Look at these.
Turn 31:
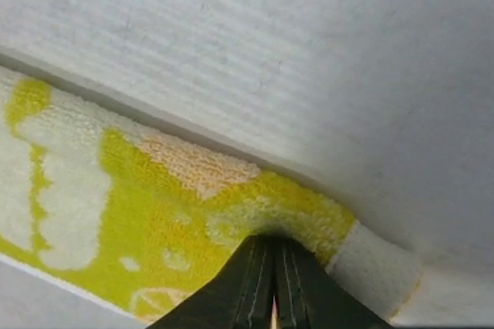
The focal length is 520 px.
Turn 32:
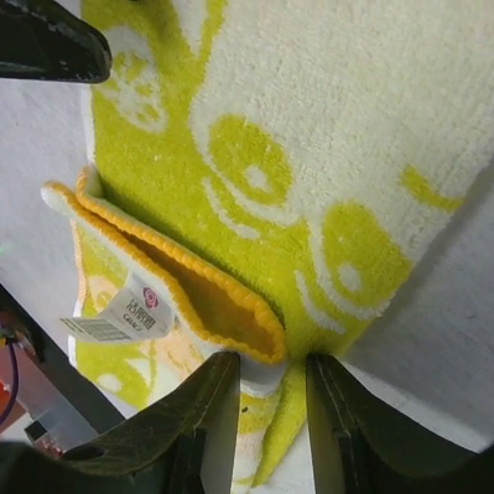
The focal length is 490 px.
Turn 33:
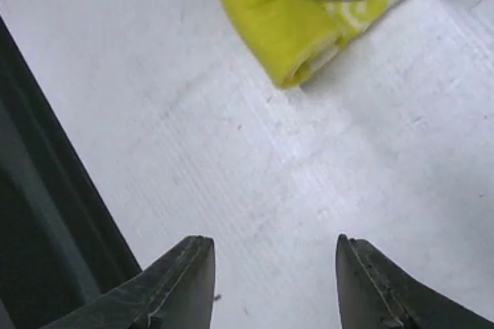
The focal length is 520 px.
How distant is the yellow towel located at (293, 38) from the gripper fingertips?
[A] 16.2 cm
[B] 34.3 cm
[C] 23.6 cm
[A] 16.2 cm

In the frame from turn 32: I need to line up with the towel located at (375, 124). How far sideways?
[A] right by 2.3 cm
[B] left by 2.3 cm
[A] right by 2.3 cm

